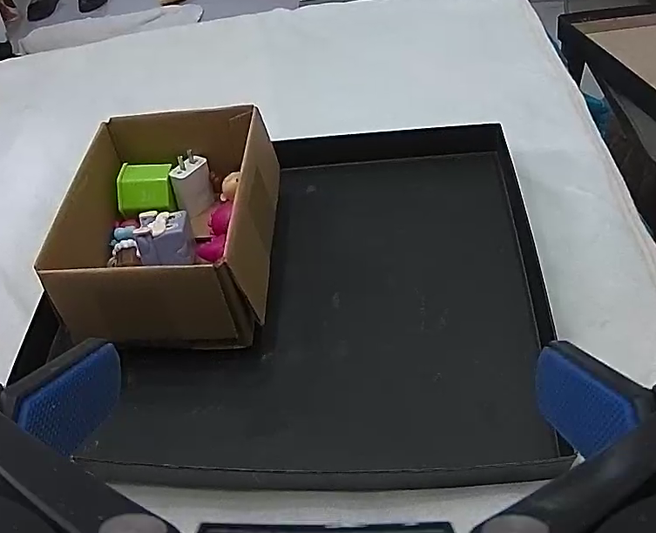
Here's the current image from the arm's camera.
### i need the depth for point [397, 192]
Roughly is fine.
24 inches.

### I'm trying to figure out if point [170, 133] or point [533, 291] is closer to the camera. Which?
Point [533, 291].

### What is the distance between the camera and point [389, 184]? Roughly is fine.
24 inches.

